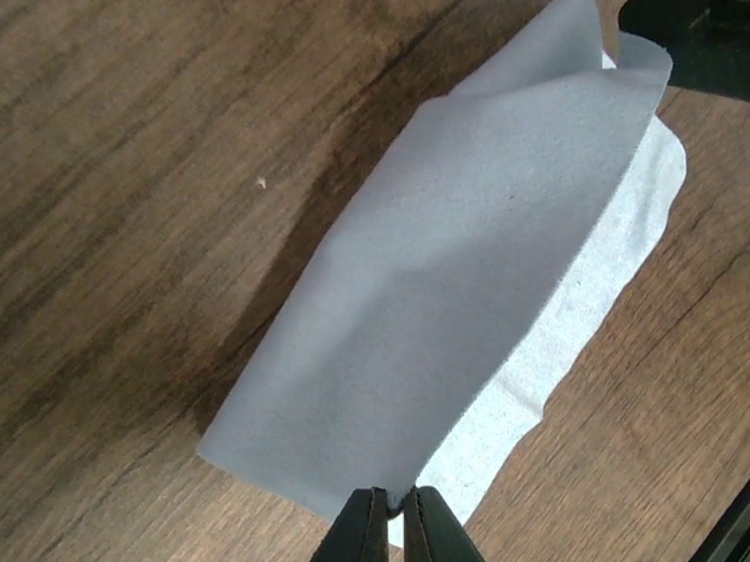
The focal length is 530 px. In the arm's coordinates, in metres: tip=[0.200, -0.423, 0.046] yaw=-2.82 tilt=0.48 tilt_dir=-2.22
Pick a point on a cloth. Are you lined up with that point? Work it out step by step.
Cloth: pixel (475, 262)
Spot straight below the gripper: (336, 444)
Gap right in the picture ≈ 0.019 m
Gap up in the picture ≈ 0.045 m
Picture right, in the arm's axes = (cos(yaw), sin(yaw)) = (cos(-2.82), sin(-2.82)) = (-0.949, -0.316)
Picture up, in the arm's axes = (-sin(yaw), cos(yaw)) = (0.316, -0.949)
Move = gap right · picture right + gap up · picture up = 0.019 · (-0.949, -0.316) + 0.045 · (0.316, -0.949) = (-0.004, -0.049) m
New position = tip + move = (0.200, -0.423) + (-0.004, -0.049) = (0.196, -0.472) m
Length of the move = √((-0.004)² + (-0.049)²) = 0.049 m
Lined up (within 0.02 m)? 0.049 ≥ 0.02, so no
